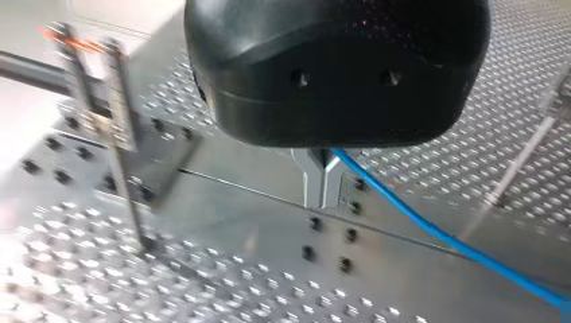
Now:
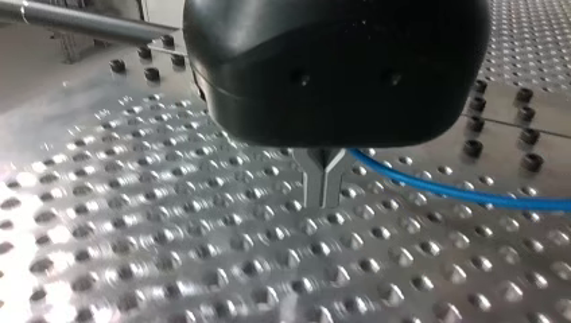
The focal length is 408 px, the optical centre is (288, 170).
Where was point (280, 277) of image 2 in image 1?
out of view
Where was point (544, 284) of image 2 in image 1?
out of view
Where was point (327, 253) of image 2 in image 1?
out of view
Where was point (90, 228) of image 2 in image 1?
out of view
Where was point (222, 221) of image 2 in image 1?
out of view
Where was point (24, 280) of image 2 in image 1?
out of view
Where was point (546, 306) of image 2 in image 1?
out of view
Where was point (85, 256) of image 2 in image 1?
out of view
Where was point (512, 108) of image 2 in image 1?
[348, 199]
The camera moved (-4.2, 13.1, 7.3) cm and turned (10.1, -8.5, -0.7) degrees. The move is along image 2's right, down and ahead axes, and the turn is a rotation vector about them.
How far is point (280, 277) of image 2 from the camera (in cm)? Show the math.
In image 1: out of view, so can't triangulate
Depth ≈ 15.0 cm
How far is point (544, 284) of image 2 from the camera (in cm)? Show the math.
In image 1: out of view, so can't triangulate
Depth ≈ 15.4 cm
